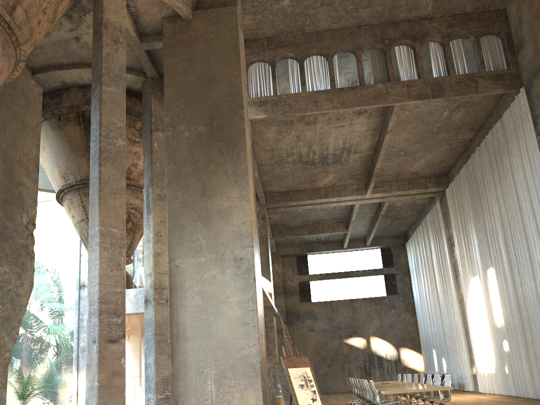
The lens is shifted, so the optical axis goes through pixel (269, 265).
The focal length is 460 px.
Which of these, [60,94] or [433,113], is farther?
[433,113]

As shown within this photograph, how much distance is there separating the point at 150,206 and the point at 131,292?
6691 millimetres

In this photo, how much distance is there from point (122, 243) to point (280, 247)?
2473 cm

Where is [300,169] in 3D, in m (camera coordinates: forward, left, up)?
(18.84, -1.25, 3.89)

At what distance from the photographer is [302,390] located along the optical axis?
549 centimetres

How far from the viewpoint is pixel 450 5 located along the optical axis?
538 inches

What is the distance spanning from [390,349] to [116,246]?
25267 mm

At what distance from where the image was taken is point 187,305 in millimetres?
5675

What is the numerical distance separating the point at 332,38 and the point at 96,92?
34.7 ft

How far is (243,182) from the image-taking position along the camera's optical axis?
5.98 m

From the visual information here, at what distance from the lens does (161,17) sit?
21.9ft

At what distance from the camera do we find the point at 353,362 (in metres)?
28.2

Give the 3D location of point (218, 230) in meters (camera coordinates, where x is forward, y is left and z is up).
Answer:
(5.86, 0.65, 0.44)

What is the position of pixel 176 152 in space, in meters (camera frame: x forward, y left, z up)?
(6.15, 1.24, 1.49)

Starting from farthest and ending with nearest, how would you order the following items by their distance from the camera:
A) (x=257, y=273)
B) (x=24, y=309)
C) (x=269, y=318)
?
(x=269, y=318) > (x=24, y=309) > (x=257, y=273)

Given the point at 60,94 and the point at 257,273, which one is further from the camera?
the point at 60,94

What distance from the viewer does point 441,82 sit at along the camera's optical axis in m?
13.6

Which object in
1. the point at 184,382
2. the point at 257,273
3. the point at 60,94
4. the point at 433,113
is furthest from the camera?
the point at 433,113

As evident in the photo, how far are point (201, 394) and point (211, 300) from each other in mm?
1110

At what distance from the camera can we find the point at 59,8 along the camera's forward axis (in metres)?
5.37

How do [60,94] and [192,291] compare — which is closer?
[192,291]

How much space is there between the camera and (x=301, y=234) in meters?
26.1

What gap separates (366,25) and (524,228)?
776cm
